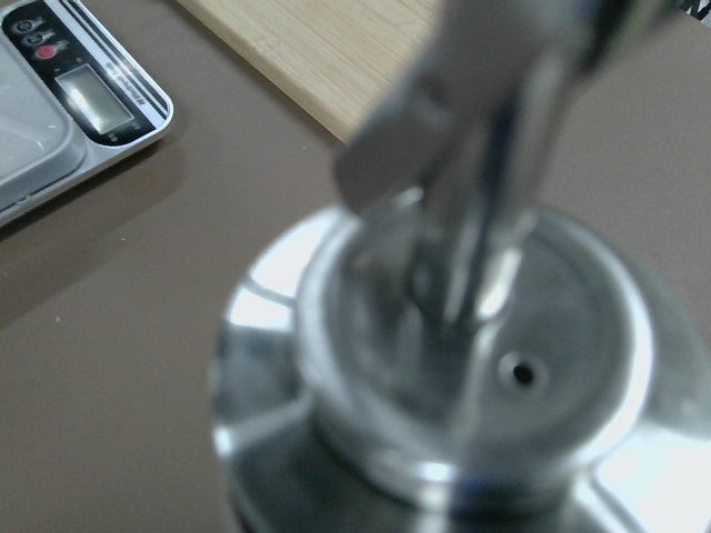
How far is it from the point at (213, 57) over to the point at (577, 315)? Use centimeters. 31.5cm
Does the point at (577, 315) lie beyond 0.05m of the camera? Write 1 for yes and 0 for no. 1
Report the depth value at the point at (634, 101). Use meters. 0.356m
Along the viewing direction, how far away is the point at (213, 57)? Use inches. 13.7in
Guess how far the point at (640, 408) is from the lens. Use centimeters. 10.0cm
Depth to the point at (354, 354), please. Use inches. 4.2in
